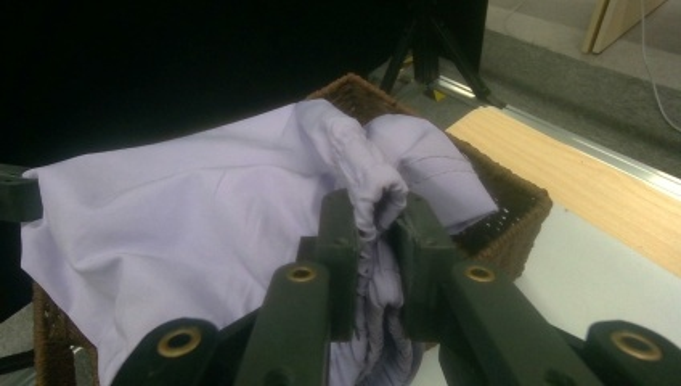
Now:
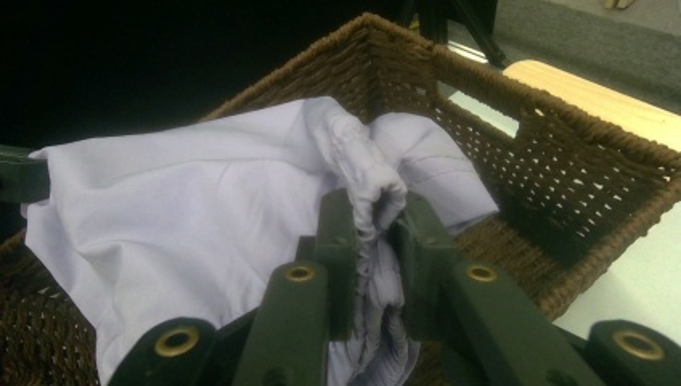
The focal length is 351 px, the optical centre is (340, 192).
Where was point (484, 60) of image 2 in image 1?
[471, 94]
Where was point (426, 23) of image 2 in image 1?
[419, 59]
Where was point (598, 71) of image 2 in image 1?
[574, 109]
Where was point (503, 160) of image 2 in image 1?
hidden
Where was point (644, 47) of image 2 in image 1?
[615, 89]
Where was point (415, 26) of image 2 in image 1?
[409, 61]
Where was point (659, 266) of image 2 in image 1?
[559, 272]
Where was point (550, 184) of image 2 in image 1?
hidden
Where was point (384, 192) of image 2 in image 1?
moved
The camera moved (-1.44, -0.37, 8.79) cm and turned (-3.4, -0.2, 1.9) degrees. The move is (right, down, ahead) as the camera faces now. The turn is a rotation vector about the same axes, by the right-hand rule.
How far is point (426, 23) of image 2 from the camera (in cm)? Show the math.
Same point in image 1: (419, 59)
Lens distortion: small
Corrected for the turn = (419, 59) rotated by (3.4, 0.2, -1.9) degrees = (417, 32)
Disparity in x = 417 - 426 = -9 px, too small to triangulate
Estimated depth ≈ 135.3 cm
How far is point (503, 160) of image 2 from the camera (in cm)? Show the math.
Same point in image 1: hidden, so can't triangulate
Estimated depth ≈ 27.2 cm
